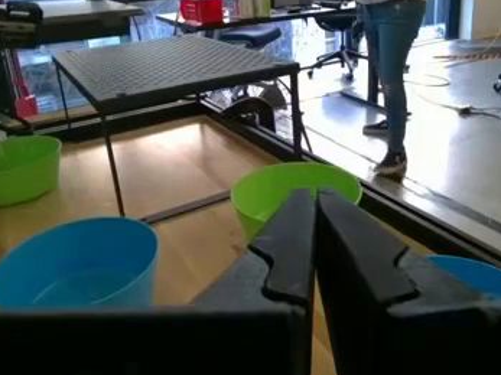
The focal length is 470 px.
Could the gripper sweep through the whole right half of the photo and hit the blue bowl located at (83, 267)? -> no
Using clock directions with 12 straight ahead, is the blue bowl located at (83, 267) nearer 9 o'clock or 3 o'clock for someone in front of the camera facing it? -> 3 o'clock
